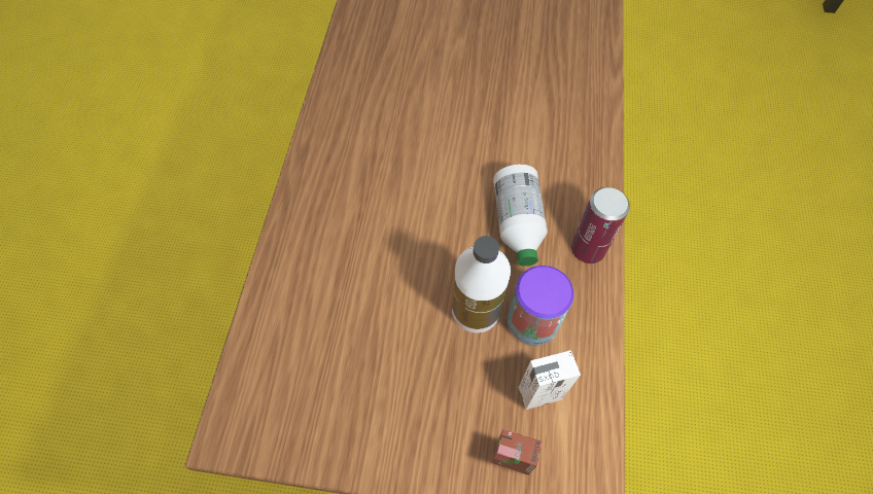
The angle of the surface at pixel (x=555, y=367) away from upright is 90°.
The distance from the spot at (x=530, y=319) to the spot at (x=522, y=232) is 14.8 centimeters.
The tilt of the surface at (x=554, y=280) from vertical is 90°.
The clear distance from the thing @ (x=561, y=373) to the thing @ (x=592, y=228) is 18.5 centimeters.
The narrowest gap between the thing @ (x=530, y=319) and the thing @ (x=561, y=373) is 4.8 centimeters.
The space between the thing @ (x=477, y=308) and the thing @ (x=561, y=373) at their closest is 9.0 centimeters.
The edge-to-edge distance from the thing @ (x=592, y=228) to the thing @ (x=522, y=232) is 4.1 centimeters.
